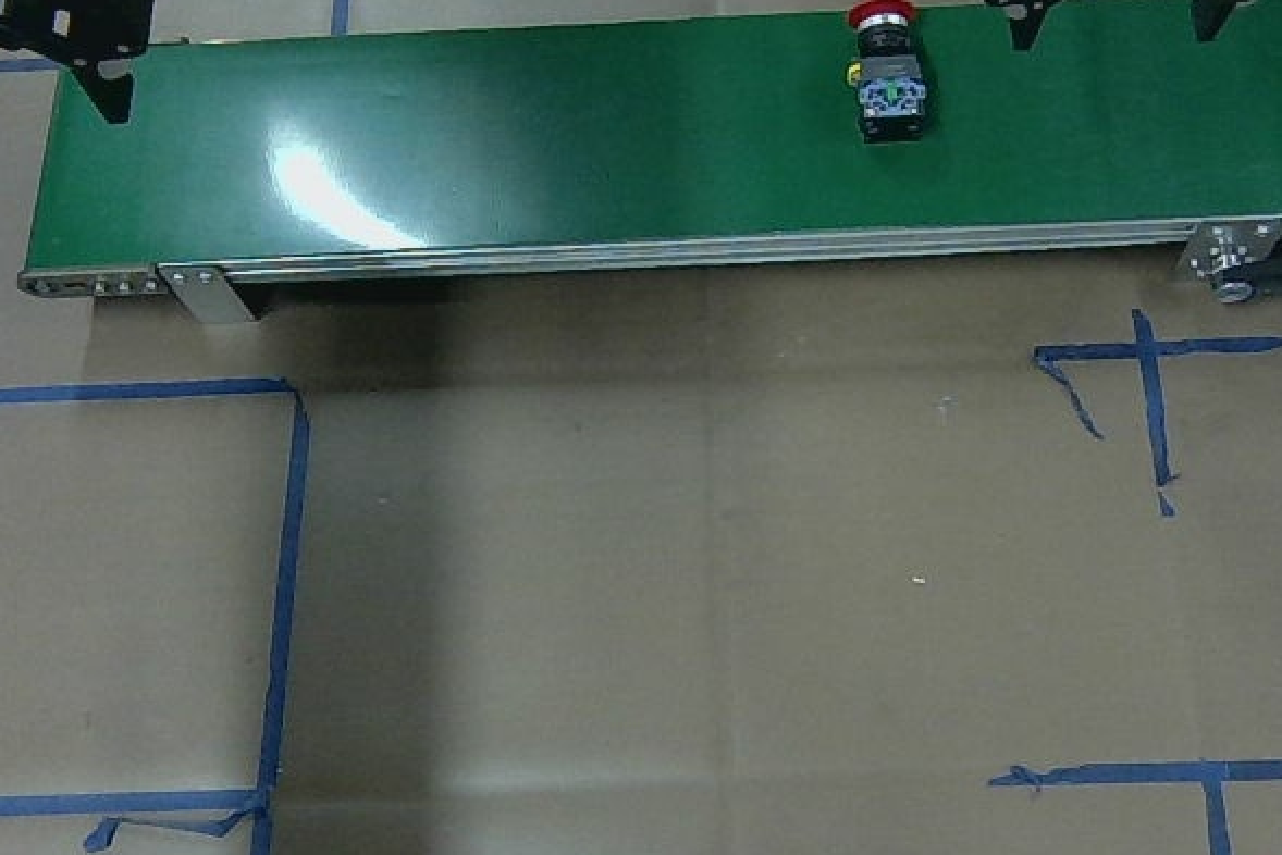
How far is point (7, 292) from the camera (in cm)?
93.2
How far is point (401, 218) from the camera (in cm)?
85.9
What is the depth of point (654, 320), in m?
0.90
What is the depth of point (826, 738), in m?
0.80
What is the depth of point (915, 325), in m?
0.89
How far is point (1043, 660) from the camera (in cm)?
80.5
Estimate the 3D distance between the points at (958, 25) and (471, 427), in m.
0.37
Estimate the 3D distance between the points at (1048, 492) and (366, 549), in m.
0.38
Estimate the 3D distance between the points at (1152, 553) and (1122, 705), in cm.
8.7
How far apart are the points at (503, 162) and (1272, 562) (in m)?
0.48
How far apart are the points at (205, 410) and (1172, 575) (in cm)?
55.8
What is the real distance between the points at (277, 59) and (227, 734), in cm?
39.3
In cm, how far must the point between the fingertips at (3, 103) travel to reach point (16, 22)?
7.9
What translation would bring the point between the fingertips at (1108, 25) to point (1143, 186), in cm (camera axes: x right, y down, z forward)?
4.4, 6.7, 8.9
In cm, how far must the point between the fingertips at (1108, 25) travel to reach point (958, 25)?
15.2
